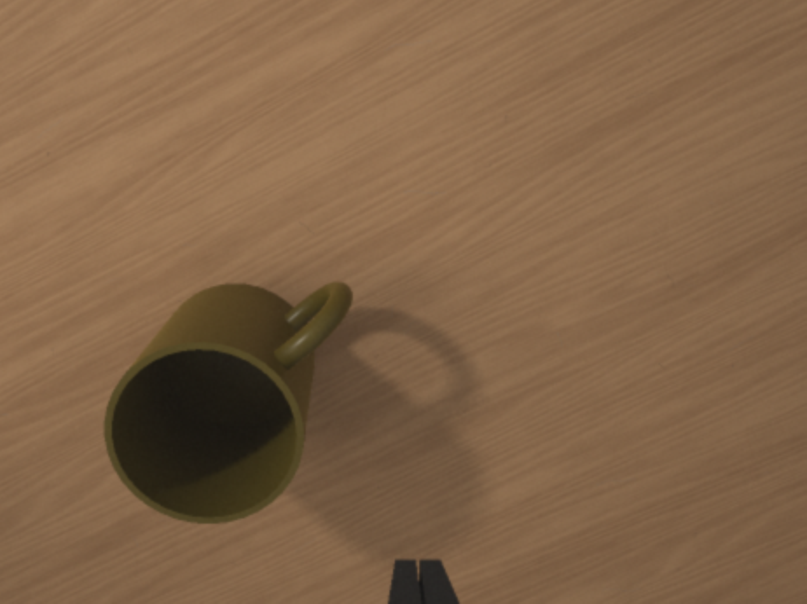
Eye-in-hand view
How far away from the viewer does the mug near (220, 405) sit? (in meters)
0.366 m.
How far in front of the end effector tip, along its axis, is the point at (110, 68)? (in meters)
0.228 m.
How far in front of the end effector tip, along its axis, is the point at (116, 311)? (in meters)
0.226 m.
Sideways and up-down adjustment to point the claw at the point at (110, 68)? (in meters)
0.127 m to the left and 0.098 m up.
What forward distance along the gripper's pointing direction separates the fingertips from the point at (437, 449)? (in meters)
0.228 m.
